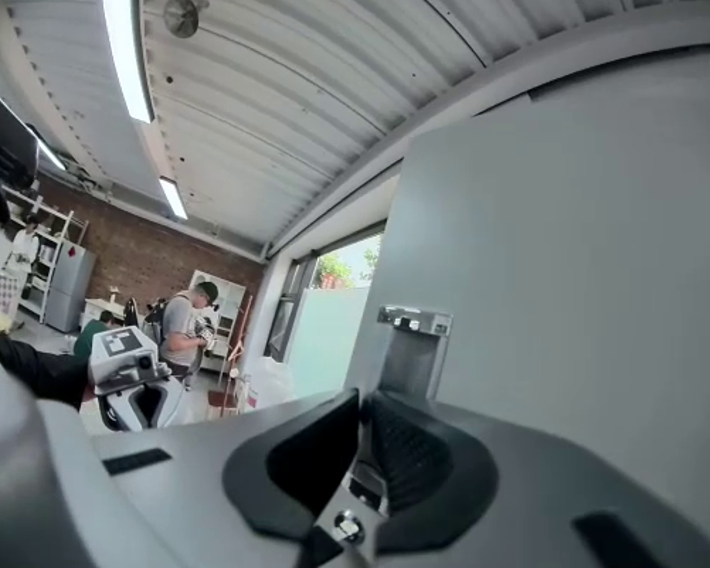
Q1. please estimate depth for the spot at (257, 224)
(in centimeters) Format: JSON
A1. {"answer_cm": 334.7}

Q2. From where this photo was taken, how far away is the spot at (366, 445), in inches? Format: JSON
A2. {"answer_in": 3.9}

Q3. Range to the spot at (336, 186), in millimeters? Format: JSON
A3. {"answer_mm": 1749}

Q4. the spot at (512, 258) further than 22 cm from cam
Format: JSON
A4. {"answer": false}

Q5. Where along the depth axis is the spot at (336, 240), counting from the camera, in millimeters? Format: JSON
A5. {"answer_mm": 2475}

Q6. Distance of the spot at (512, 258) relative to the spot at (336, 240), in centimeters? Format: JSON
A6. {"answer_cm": 244.3}

